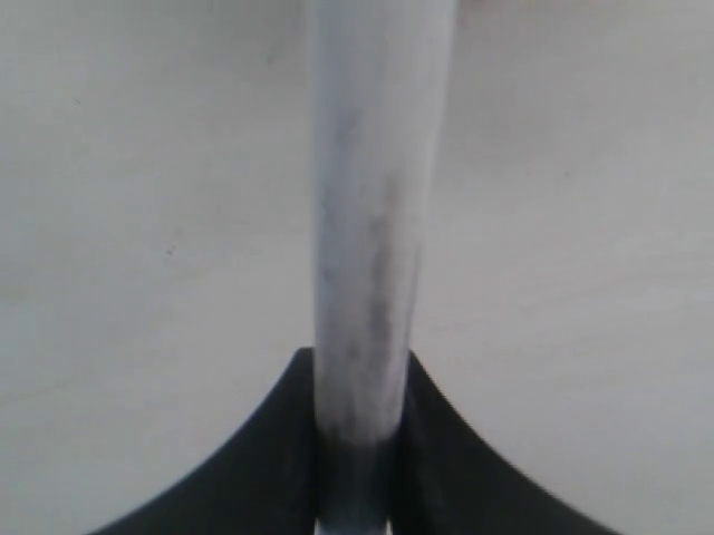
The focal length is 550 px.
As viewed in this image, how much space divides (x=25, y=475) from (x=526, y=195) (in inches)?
15.40

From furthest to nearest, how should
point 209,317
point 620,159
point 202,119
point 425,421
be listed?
point 209,317
point 202,119
point 620,159
point 425,421

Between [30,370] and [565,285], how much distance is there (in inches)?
13.25

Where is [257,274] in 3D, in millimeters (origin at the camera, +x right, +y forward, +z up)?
(-54, 301, -18)

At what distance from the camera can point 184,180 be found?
0.975 feet

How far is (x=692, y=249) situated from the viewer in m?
0.24

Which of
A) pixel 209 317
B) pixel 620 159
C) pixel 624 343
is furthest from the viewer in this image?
pixel 209 317

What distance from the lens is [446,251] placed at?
269 millimetres

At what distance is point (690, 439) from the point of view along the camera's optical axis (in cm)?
26.2

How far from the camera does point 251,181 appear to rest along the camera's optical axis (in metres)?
0.29

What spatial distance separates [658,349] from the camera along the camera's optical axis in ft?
0.84

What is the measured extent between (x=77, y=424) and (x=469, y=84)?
0.33 m

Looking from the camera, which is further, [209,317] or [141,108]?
[209,317]

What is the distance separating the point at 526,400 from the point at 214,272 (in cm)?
17.9

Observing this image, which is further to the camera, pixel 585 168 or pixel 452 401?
pixel 452 401

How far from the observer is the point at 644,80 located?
22.6cm

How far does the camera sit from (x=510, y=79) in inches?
9.43

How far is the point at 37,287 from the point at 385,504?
32.4 cm

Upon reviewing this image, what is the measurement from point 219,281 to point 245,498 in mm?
253

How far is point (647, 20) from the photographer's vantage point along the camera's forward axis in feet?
0.72

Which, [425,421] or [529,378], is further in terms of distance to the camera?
[529,378]

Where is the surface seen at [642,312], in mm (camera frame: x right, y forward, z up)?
(131, 252, -32)

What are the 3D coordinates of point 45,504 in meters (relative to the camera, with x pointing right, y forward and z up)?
(-0.222, 0.396, -0.187)
